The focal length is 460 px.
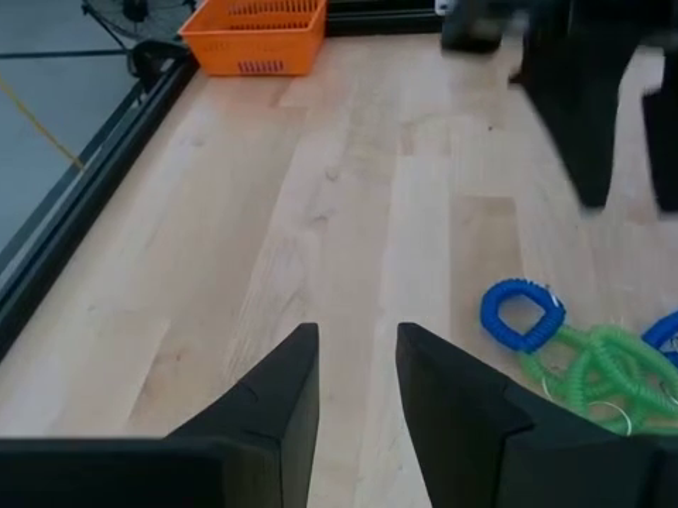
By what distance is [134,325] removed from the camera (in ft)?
1.020

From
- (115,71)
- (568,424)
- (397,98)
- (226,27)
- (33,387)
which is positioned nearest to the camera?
(568,424)

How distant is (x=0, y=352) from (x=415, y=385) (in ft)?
1.074

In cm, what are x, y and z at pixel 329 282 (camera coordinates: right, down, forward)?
(-0.7, 2.0, 32.3)

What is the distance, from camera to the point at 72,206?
0.377 m

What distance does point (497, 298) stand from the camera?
0.951ft

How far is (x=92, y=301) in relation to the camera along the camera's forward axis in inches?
12.92

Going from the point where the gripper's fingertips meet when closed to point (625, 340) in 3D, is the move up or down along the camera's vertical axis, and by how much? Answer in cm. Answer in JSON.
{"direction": "down", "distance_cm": 2.6}

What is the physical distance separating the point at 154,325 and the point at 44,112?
258.8cm

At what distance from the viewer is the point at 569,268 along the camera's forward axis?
31.5 cm

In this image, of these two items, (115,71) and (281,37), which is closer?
(281,37)

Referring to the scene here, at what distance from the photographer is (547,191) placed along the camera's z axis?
36.5cm

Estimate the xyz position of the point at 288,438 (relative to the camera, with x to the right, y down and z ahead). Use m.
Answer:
(-0.007, 0.025, 0.061)

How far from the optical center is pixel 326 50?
54.8cm

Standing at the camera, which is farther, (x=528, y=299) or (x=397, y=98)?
(x=397, y=98)

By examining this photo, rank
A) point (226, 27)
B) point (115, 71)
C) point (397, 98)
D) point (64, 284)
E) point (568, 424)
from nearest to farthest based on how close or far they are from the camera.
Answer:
point (568, 424) < point (64, 284) < point (397, 98) < point (226, 27) < point (115, 71)

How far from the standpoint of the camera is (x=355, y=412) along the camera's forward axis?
10.25 inches

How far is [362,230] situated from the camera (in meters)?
0.354

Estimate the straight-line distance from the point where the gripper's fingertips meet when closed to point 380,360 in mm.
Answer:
178

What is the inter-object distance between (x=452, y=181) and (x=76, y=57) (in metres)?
3.091

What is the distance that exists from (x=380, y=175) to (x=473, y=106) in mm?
132

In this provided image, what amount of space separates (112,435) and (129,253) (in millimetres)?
149

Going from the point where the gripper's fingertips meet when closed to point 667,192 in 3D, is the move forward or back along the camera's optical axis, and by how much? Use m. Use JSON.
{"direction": "forward", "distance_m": 0.115}

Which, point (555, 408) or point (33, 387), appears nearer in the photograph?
point (555, 408)

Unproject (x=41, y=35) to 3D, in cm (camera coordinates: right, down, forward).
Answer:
(-201.2, -147.8, 295.3)

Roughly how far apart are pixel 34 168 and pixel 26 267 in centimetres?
205.8

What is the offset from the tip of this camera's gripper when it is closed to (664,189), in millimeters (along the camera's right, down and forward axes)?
(152, -51, 117)
